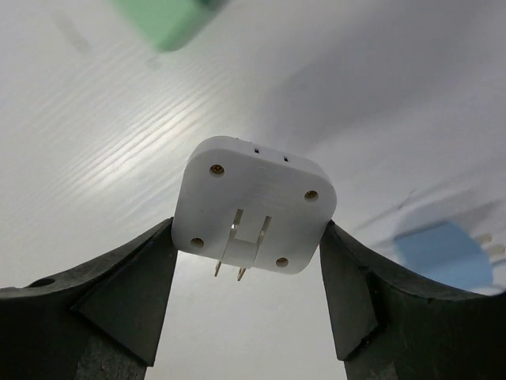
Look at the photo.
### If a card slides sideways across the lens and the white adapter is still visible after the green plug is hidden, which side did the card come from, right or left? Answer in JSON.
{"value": "left"}

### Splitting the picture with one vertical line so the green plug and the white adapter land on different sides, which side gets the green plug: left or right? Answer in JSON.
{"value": "left"}

